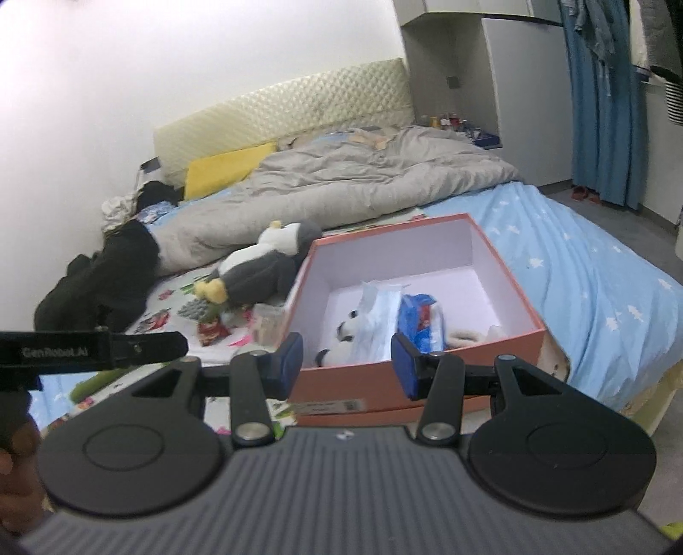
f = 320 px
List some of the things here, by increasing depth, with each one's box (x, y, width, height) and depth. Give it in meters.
- panda plush toy: [315, 310, 47, 57]; 0.429 m
- blue plastic packet: [397, 294, 48, 59]; 0.446 m
- pink cardboard box: [284, 214, 261, 211]; 0.614 m
- penguin plush toy: [194, 221, 128, 85]; 0.621 m
- grey blanket: [152, 127, 366, 148]; 1.029 m
- white cabinet: [402, 14, 170, 172]; 1.550 m
- blue plastic packet: [135, 201, 41, 24]; 1.721 m
- yellow pillow: [184, 142, 93, 58]; 1.850 m
- quilted headboard: [154, 58, 260, 129]; 1.920 m

